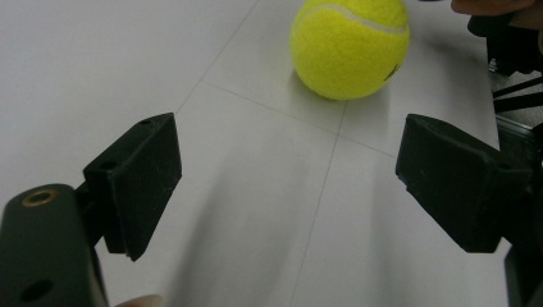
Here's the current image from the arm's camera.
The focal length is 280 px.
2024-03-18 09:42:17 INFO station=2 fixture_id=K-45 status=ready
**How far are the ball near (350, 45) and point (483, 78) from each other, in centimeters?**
17.1 centimeters

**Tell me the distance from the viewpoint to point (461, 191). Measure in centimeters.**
6.6 centimeters

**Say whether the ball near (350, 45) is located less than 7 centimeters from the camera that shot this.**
nope

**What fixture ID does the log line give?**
K-45

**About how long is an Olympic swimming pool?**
50 metres

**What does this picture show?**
A yellow tennis ball rests on a pale surface with thin lines, seen between the two dark fingers of a gripper.

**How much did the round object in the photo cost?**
Can't tell from the photo.

